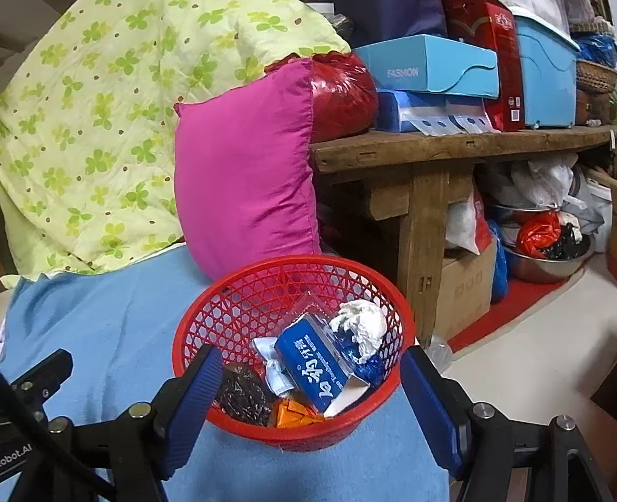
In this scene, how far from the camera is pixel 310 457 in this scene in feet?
0.957

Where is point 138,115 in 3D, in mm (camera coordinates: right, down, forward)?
(-622, -505, 928)

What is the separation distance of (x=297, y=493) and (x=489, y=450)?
29.4 cm

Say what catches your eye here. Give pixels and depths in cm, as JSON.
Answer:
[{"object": "red basket", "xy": [223, 308], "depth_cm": 36.6}, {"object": "blue blanket", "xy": [103, 313], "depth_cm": 59.4}, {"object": "blue box", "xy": [319, 363], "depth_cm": 25.8}]

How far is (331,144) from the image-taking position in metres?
0.444

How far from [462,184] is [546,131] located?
1.403 feet

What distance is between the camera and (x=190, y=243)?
575mm

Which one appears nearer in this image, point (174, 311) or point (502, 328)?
point (174, 311)

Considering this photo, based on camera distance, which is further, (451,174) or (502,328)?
(502,328)

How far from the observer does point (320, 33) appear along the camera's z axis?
566 mm

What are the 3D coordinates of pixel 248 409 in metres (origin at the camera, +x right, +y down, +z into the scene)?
(-0.053, 0.140, 0.244)

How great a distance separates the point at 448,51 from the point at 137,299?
2.681 feet

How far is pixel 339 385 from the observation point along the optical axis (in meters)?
0.238

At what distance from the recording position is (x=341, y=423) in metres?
0.199

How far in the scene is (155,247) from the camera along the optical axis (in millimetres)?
934

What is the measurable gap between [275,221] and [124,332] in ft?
1.291

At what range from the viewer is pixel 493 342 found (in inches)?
33.30

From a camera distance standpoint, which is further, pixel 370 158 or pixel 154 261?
pixel 154 261
